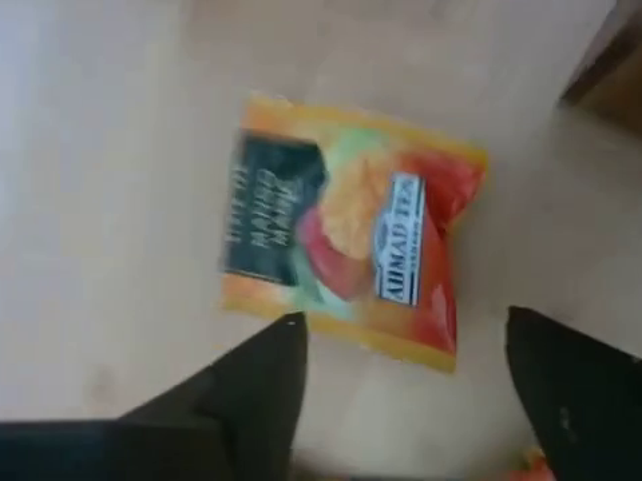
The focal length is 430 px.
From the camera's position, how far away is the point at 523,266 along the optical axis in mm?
110

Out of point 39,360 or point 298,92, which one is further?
point 39,360

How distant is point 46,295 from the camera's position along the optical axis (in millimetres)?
163

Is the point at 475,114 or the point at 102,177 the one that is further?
the point at 102,177

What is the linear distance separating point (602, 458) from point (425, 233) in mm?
54

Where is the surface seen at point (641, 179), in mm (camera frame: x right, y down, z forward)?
(80, -15, 100)

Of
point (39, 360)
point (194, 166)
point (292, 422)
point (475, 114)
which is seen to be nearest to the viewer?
point (292, 422)

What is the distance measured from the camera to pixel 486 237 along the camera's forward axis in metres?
0.113

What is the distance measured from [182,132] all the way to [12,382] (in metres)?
0.116

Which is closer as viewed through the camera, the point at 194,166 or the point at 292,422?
the point at 292,422

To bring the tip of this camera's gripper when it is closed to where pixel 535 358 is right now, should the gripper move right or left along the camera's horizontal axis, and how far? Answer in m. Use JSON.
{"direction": "right", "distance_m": 0.023}

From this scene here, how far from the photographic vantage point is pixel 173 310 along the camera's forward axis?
14.6 centimetres

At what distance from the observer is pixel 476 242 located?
0.114 meters

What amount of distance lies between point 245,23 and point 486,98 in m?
0.075

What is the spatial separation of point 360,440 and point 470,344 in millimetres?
44

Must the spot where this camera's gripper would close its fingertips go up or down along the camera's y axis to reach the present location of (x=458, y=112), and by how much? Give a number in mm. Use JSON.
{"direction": "up", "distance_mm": 55}

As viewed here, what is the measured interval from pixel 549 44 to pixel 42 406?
20.4 cm

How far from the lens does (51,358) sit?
0.539 ft

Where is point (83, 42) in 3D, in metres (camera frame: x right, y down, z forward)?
(-0.078, -0.066, 0.151)

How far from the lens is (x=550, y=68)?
0.106 metres

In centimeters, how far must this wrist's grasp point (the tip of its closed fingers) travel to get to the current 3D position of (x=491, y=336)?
2.7

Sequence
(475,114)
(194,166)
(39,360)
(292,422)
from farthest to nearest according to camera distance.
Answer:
(39,360) → (194,166) → (475,114) → (292,422)

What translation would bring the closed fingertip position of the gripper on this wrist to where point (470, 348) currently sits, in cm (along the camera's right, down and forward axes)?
(2.0, 1.0, 0.8)

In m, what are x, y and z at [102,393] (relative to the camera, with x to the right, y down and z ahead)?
(-0.076, 0.054, 0.158)

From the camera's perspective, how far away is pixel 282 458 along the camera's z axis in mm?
86

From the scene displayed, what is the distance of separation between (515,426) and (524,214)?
5.8 centimetres

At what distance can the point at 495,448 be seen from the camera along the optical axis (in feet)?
0.378
